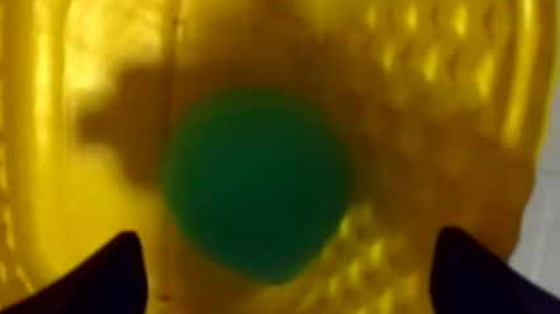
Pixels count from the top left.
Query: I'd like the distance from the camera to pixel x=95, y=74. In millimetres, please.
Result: ~192 millimetres.
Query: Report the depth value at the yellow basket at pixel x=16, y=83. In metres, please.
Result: ~0.182 metres.
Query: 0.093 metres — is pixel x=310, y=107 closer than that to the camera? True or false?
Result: False.
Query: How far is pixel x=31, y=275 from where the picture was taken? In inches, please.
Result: ~8.1 inches.
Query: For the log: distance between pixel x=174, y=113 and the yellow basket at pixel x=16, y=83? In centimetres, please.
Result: ~6.8 centimetres.
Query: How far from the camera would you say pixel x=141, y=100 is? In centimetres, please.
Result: ~19.8 centimetres.
